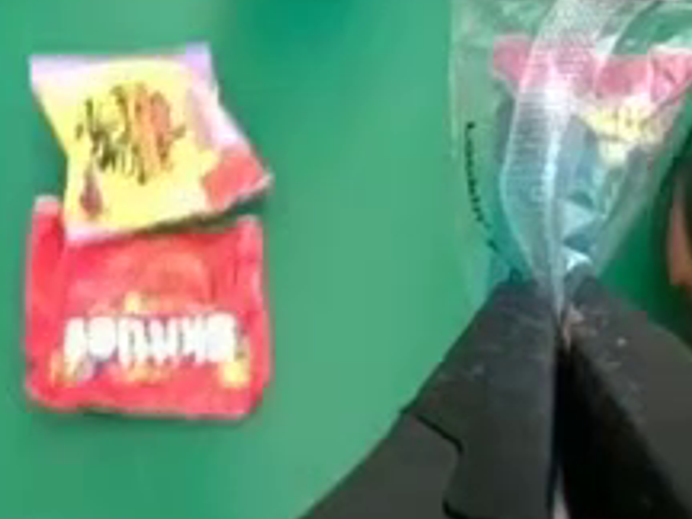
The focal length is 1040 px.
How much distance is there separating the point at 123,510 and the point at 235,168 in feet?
0.418

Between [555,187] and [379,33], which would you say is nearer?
[555,187]

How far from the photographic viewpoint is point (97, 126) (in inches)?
14.77

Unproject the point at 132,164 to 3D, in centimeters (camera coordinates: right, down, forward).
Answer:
(-7.5, -3.4, 37.8)

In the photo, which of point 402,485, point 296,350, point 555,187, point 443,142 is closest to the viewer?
point 402,485

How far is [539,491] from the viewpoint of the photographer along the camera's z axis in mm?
66

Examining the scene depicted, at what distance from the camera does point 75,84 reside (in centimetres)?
37.9

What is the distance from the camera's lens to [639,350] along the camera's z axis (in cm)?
8.6

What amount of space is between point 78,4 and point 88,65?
0.208 feet

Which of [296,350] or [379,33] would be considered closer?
[296,350]

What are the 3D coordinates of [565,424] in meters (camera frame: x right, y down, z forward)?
(0.019, 0.014, 0.090)

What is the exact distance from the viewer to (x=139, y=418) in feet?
1.152

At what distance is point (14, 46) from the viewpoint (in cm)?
41.7

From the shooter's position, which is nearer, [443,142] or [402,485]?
[402,485]

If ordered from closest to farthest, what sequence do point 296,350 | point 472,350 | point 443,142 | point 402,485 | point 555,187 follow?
point 402,485 < point 472,350 < point 555,187 < point 296,350 < point 443,142

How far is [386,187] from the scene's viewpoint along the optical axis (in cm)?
41.7

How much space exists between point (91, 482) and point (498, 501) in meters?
0.293

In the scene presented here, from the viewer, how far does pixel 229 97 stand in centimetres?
42.4

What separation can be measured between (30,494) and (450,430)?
0.286 metres

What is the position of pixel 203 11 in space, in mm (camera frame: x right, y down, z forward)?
(-60, -107, 446)

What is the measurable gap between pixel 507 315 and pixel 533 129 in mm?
27

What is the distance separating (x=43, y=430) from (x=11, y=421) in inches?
0.41

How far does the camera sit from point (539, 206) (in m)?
0.109
